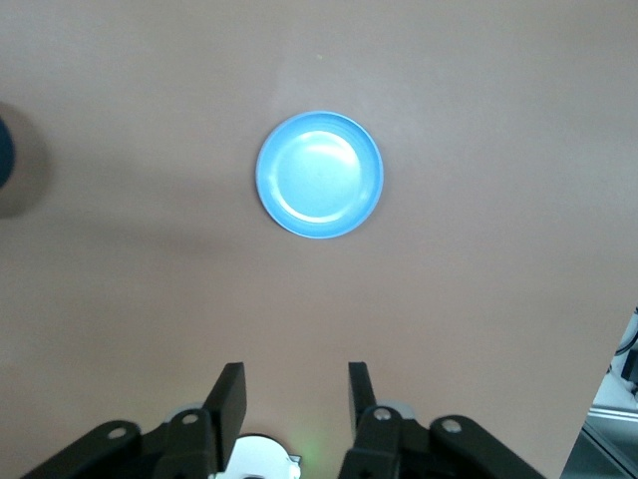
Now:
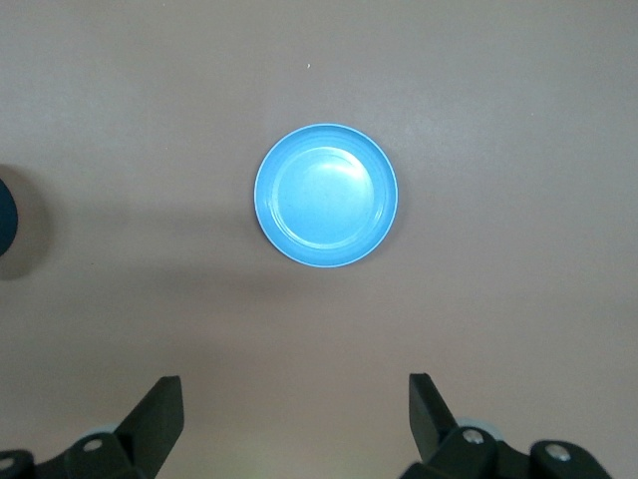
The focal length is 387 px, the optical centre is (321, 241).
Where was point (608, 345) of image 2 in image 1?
[526, 323]
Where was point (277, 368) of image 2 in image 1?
[256, 323]
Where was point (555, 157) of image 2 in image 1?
[510, 167]
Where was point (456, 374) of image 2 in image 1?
[407, 338]
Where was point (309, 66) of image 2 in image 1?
[320, 57]
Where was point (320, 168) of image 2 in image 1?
[317, 150]
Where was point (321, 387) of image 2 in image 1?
[293, 342]
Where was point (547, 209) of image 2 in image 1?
[498, 209]
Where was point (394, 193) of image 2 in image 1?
[378, 180]
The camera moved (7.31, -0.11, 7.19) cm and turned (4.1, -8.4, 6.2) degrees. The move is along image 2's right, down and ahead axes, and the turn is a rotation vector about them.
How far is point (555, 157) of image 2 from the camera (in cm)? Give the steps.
Match in image 1: (510, 167)
Lens distortion: small
Without the rotation = (510, 167) rotated by (-4.1, 8.4, -6.2) degrees = (574, 166)
Disparity in x = 574 - 555 = 19 px
Pixels from centre = 574 - 321 = 253 px
Depth = (focal length * move right - pixels from centre * move ahead) / disparity = (387 * 7.31 - 253 * 7.19) / 19 = (2828.97 - 1819.07) / 19 = 1009.9 / 19 = 53.2 cm
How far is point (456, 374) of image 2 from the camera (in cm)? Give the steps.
Match in image 1: (407, 338)
Lens distortion: small
Without the rotation = (407, 338) rotated by (-4.1, 8.4, -6.2) degrees = (484, 360)
Disparity in x = 484 - 456 = 28 px
Pixels from centre = 484 - 321 = 163 px
Depth = (focal length * move right - pixels from centre * move ahead) / disparity = (387 * 7.31 - 163 * 7.19) / 28 = (2828.97 - 1171.97) / 28 = 1657 / 28 = 59.2 cm
